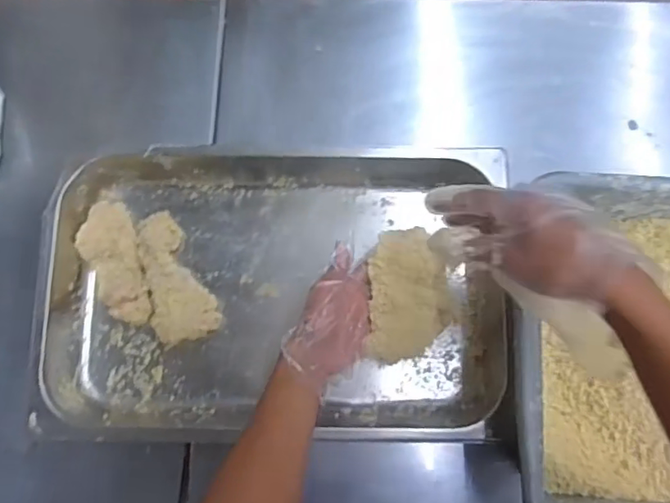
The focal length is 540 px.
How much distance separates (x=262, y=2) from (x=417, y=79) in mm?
236

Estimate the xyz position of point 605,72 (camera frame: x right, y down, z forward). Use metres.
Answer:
(0.351, -0.232, 0.701)

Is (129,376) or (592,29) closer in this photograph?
(129,376)

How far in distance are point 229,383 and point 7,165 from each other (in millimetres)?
410

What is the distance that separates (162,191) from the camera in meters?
0.670

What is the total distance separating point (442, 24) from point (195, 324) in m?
0.490

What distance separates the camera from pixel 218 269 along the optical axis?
0.662 m

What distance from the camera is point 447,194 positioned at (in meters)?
0.460

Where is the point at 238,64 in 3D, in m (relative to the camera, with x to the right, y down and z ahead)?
(-0.128, -0.250, 0.722)

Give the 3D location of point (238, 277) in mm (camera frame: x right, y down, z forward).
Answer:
(-117, 31, 658)

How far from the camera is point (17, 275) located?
2.277ft

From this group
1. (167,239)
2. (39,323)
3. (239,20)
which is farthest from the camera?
(239,20)

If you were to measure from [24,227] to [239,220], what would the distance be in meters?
0.290

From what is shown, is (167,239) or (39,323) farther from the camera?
(167,239)

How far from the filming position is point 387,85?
705 millimetres

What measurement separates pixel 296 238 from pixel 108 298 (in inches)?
8.97

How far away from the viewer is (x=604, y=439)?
587 mm

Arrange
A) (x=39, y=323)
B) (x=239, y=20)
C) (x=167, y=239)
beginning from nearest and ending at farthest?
(x=39, y=323)
(x=167, y=239)
(x=239, y=20)

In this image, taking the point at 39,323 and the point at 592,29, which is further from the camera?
the point at 592,29

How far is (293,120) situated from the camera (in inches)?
27.62

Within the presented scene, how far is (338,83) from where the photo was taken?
704 millimetres

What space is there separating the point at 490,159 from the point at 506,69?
173 millimetres

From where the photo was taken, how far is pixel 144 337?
0.649 meters
